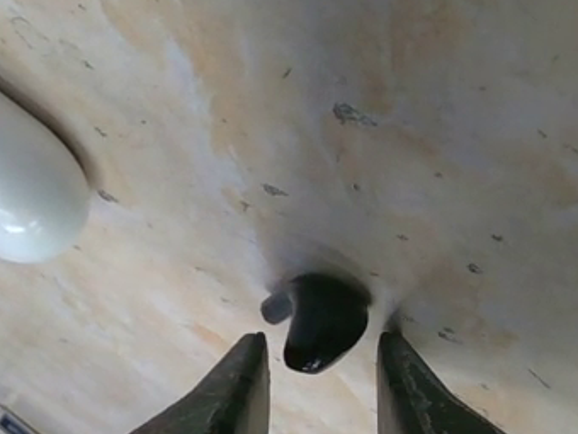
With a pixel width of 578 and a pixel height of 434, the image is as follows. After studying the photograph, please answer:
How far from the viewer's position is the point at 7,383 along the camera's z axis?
499 millimetres

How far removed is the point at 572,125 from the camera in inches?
3.24

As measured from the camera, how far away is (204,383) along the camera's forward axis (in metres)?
0.109

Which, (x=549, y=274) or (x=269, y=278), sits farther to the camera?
(x=269, y=278)

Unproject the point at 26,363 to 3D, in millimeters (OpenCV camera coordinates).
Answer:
(-139, 78, 399)

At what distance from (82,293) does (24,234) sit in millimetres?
88

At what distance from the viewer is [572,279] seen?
0.335 ft

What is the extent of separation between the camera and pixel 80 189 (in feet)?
0.517

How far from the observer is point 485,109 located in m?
0.088

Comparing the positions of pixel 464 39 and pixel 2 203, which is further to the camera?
pixel 2 203

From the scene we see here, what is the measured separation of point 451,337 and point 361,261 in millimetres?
22

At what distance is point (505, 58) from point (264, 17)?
0.033 m

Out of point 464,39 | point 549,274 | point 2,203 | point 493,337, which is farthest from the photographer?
point 2,203

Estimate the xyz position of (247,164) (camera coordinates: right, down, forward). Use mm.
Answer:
(-7, -9, 127)

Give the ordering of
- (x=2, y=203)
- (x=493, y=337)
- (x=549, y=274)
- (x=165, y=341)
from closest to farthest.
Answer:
(x=549, y=274) < (x=493, y=337) < (x=2, y=203) < (x=165, y=341)

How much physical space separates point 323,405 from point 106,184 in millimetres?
83

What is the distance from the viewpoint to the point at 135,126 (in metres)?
0.139

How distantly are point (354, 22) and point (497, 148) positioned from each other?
0.078 feet

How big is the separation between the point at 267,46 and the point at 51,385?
1.168ft

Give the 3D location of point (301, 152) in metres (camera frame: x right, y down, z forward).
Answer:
(0.002, -0.010, 0.116)

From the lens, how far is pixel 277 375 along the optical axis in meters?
0.201

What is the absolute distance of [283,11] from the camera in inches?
3.73

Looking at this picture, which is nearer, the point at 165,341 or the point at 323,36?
the point at 323,36
